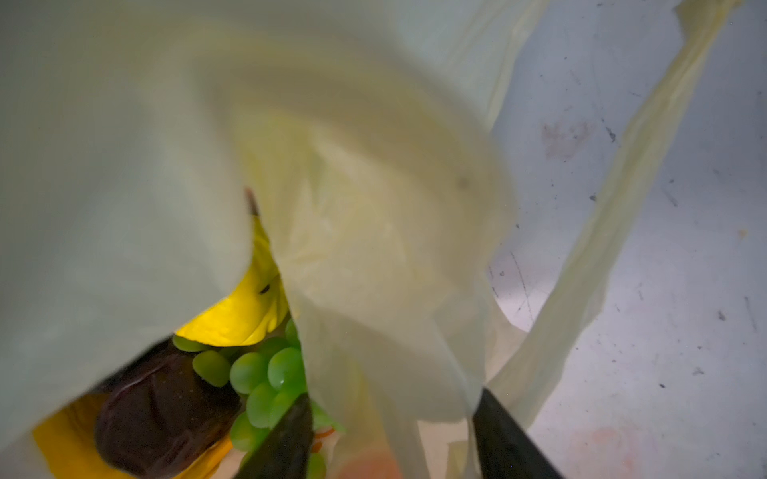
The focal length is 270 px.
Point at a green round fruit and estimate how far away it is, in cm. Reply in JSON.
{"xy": [249, 368], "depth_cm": 12.9}
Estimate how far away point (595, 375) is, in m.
0.16
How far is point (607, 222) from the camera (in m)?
0.16
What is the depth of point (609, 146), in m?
0.16
